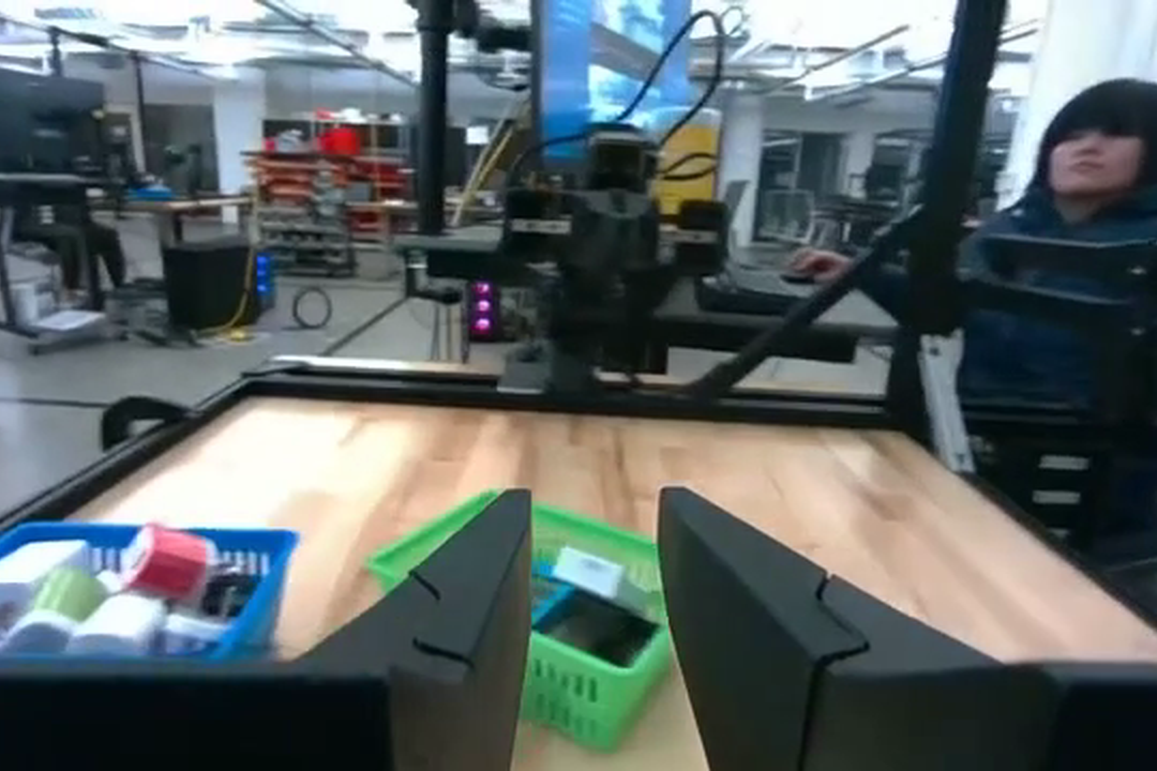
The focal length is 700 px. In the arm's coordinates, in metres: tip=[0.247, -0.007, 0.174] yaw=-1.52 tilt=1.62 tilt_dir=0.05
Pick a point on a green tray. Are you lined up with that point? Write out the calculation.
Green tray: at (585, 694)
Spot straight below the gripper: below the picture
Error right in the picture ≈ 0.014 m
Error up in the picture ≈ 0.141 m
Picture right, in the arm's axes = (cos(yaw), sin(yaw)) = (cos(-1.52), sin(-1.52)) = (0.051, -0.999)
Picture up, in the arm's axes = (-sin(yaw), cos(yaw)) = (0.999, 0.051)
Move = error right × picture right + error up × picture up = 0.014 × (0.051, -0.999) + 0.141 × (0.999, 0.051) = (0.142, -0.007) m
New position = tip + move = (0.247, -0.007) + (0.142, -0.007) = (0.389, -0.014) m
Distance to move = √(0.142² + (-0.007)²) = 0.142 m
Lined up (within 0.02 m)? 0.142 ≥ 0.02, so no
